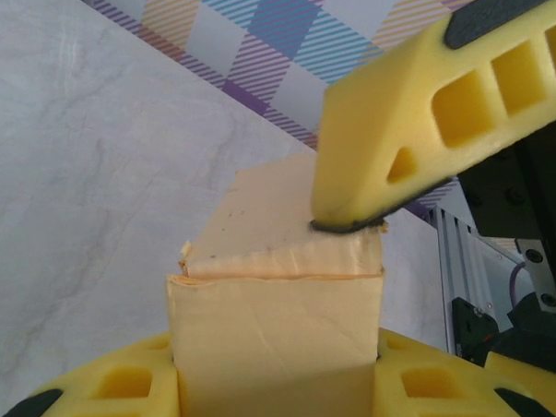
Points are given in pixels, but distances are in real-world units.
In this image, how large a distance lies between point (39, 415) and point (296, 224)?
0.053 metres

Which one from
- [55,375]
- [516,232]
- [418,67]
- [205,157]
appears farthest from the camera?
[205,157]

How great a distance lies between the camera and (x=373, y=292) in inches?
2.60

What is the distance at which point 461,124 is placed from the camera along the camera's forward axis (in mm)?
67

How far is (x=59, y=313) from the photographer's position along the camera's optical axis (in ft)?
0.844

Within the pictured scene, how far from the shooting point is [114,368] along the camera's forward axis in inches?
2.63

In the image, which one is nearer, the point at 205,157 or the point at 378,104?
the point at 378,104

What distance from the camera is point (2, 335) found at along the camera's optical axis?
23.2 cm

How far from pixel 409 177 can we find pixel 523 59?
2.9cm

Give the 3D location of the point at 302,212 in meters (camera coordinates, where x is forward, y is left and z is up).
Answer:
(0.079, -0.005, -0.001)

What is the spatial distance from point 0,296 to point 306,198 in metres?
0.264

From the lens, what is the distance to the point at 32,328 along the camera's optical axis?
243 mm

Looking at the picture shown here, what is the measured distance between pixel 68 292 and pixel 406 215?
49.2 cm

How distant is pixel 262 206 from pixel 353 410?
0.155ft

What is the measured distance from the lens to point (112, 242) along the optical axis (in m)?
0.314

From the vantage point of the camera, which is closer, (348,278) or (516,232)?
(348,278)

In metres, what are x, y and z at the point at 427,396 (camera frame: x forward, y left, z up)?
(0.063, -0.026, -0.033)

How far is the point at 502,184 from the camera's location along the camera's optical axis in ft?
0.398

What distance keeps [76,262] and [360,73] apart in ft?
0.939

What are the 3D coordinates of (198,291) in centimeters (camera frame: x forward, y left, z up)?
(6.4, 1.4, -1.5)

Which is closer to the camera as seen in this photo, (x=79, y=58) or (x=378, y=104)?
(x=378, y=104)

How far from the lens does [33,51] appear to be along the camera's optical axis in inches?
16.95

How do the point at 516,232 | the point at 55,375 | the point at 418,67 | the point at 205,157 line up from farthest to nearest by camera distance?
the point at 205,157
the point at 55,375
the point at 516,232
the point at 418,67
